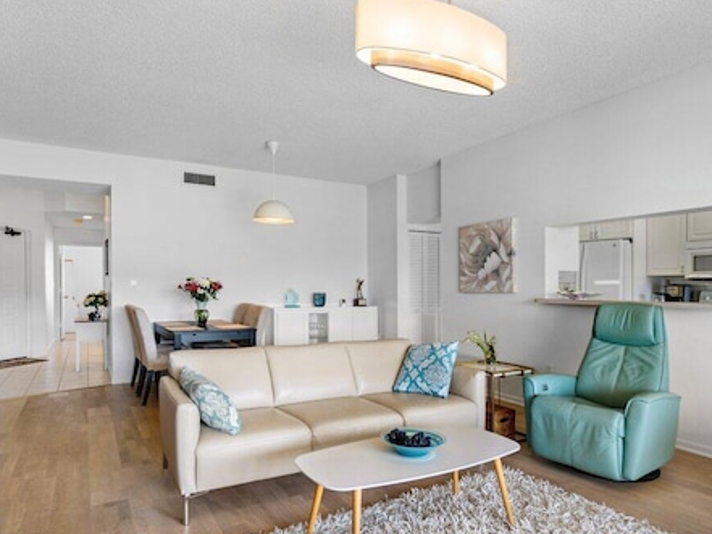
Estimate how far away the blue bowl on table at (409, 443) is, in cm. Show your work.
Edge pixels: (382, 436), (443, 444)
True span: about 29.6 cm
Span in the image = sqrt((443 - 382)^2 + (444 - 436)^2) = 62 px
Focal length: about 480 px
Distance = focal length * true span / span in the image = 480 * 29.6 / 62 = 229.2 cm
